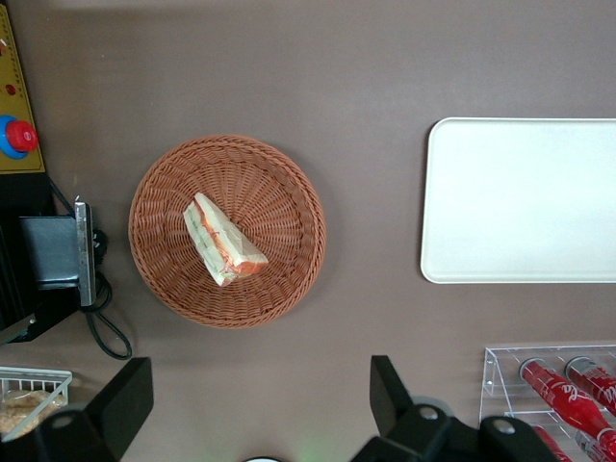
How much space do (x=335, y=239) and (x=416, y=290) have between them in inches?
6.46

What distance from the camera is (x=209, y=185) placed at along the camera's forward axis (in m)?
0.577

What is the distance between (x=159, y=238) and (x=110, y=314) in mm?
175

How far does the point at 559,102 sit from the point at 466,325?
1.263 ft

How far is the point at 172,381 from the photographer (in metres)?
0.665

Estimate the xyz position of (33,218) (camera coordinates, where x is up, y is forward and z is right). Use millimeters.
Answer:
(24, 532, -398)

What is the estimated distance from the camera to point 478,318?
0.643 m

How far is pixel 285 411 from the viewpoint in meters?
0.679

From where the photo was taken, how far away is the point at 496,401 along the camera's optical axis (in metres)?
0.676

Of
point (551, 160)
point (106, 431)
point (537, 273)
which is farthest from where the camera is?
point (537, 273)

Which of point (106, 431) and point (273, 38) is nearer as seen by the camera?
point (106, 431)

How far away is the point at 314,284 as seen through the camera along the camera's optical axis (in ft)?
2.060

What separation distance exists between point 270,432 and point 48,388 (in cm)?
39.9

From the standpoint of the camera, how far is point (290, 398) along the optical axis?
67.3 centimetres

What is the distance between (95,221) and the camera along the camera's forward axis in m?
0.603

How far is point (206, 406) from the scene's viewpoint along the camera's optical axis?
2.216 feet

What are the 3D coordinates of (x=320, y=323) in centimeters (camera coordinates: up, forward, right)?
(-15.1, 64.3, 1.6)

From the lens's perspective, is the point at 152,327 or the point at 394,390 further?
the point at 152,327

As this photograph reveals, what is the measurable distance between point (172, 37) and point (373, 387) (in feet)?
1.907

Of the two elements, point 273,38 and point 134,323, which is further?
point 134,323

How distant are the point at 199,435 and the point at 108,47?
670 mm

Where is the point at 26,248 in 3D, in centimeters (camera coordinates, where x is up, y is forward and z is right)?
(-1.8, 52.6, -40.3)

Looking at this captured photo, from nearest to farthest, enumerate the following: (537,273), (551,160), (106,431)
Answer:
(106,431) < (551,160) < (537,273)
